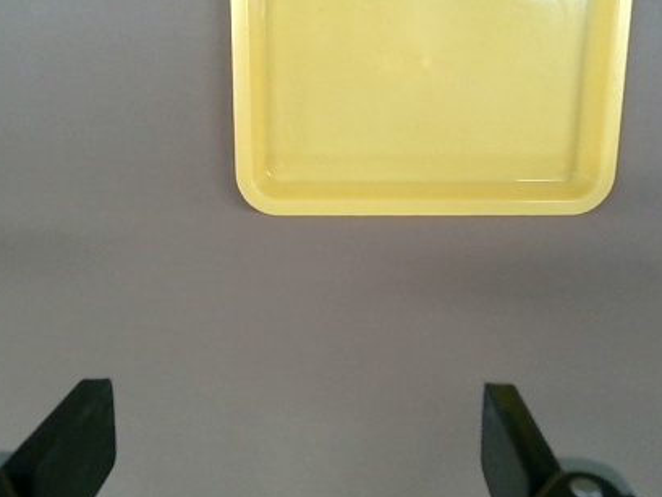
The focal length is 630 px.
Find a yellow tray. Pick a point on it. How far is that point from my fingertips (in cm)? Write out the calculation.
Where the fingertips would meet: at (304, 397), depth ~ 16.4 cm
Yellow tray: at (429, 44), depth ~ 54.9 cm
Forward = object depth - fingertip depth = 54.9 - 16.4 = 38.5 cm
Right of the fingertips ~ 8.4 cm
Down from the fingertips ~ -16.9 cm
Straight-line distance = sqrt(forward**2 + right**2 + down**2) = sqrt(38.5**2 + 8.4**2 + (-16.9)**2) = 42.9 cm
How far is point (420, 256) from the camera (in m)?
0.589
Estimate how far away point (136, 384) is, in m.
0.609
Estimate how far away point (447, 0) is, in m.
0.542
